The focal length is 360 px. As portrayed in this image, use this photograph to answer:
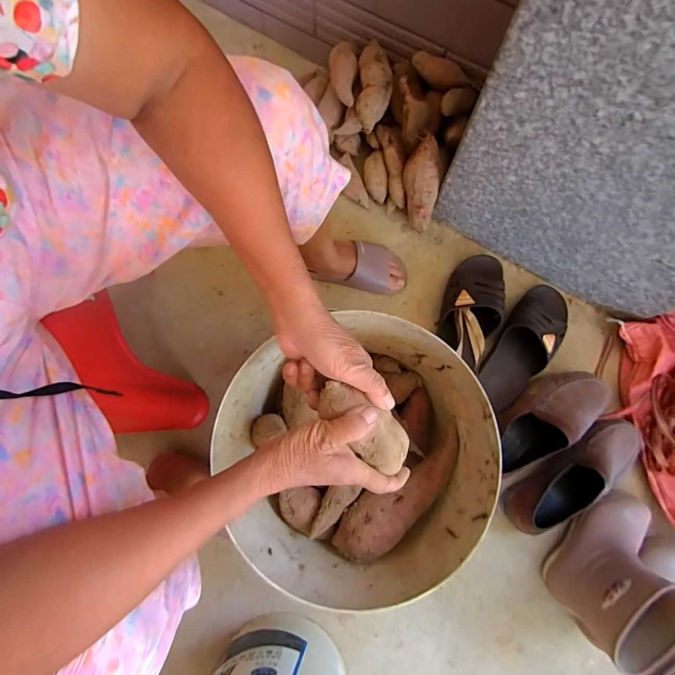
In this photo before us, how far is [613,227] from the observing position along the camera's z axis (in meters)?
0.53

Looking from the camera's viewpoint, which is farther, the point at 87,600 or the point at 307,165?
the point at 307,165

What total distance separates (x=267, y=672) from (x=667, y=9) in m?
0.83

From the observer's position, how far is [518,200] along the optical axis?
59.0 cm

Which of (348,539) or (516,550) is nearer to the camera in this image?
(348,539)

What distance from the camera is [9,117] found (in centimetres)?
30.2

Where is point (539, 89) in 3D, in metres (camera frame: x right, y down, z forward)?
(0.238, -0.291, 0.426)

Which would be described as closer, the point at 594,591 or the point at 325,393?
the point at 325,393

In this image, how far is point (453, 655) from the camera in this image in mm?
609

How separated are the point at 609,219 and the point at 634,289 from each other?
6.69 inches

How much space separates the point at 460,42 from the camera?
650mm

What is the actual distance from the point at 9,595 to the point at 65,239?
0.969 feet

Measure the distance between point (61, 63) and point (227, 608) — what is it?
29.92 inches

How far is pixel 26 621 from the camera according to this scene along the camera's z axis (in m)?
0.20

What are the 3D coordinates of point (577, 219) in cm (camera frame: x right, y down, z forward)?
(36.8, -18.1, 55.6)

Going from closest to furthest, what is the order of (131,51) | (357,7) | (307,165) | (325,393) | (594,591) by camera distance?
(131,51) < (325,393) < (307,165) < (594,591) < (357,7)

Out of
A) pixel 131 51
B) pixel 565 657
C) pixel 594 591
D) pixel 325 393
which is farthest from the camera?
pixel 565 657

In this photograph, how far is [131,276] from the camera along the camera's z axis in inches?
15.91

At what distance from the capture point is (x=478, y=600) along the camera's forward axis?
0.63 m

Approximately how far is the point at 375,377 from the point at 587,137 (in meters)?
0.41

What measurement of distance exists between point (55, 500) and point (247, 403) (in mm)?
221

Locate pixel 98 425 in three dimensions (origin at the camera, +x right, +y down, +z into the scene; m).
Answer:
(-0.243, 0.089, 0.369)

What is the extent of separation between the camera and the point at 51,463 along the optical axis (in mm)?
306
